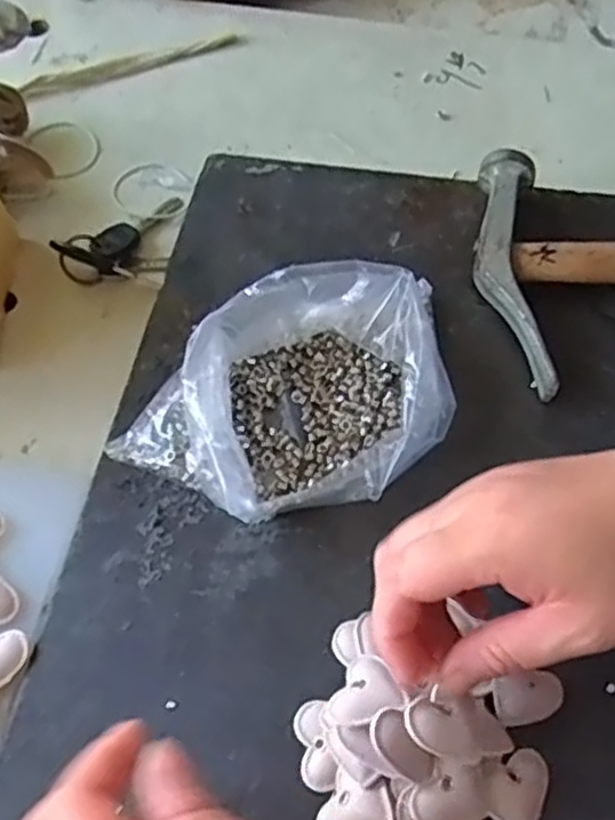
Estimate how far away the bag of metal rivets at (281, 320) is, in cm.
37.8
